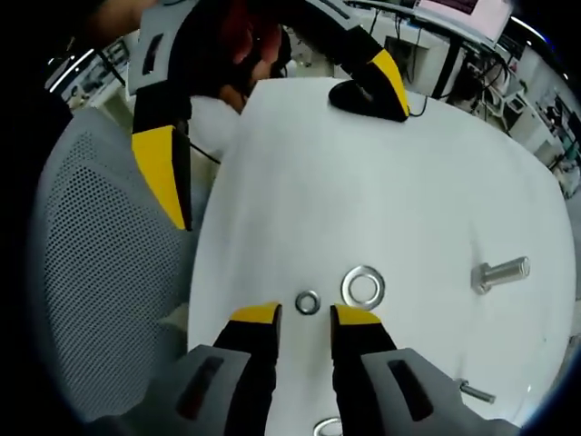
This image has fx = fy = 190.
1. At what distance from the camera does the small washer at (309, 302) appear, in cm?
14
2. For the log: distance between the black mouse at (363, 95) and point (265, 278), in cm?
23
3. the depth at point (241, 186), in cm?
18
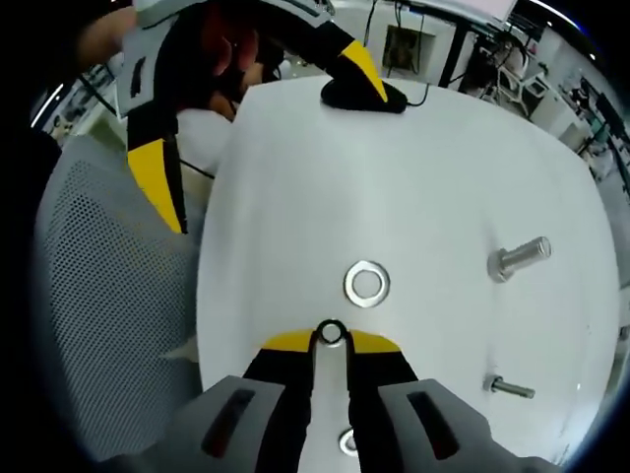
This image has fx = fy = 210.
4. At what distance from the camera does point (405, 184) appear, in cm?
18
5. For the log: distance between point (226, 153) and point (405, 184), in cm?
20
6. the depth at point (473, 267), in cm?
15
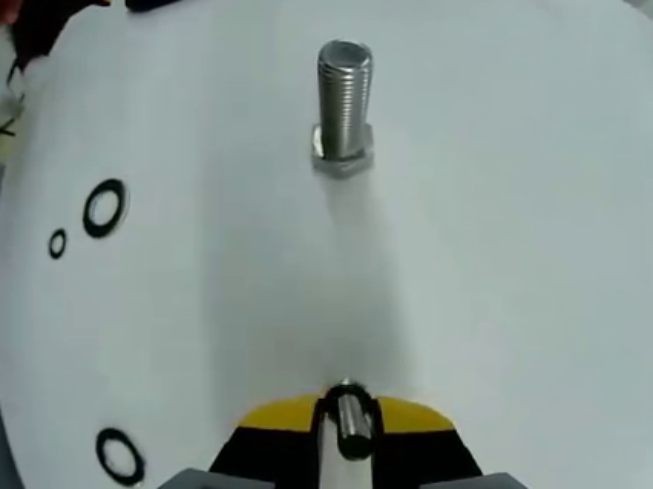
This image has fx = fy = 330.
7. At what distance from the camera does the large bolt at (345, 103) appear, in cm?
11
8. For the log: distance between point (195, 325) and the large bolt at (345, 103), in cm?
12
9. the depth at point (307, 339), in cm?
14
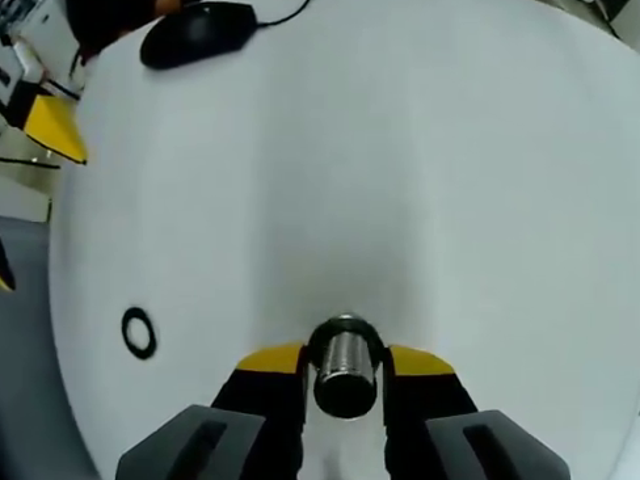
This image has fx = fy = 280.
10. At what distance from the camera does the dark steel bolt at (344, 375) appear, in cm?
7
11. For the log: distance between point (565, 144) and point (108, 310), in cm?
36
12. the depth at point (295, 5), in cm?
17
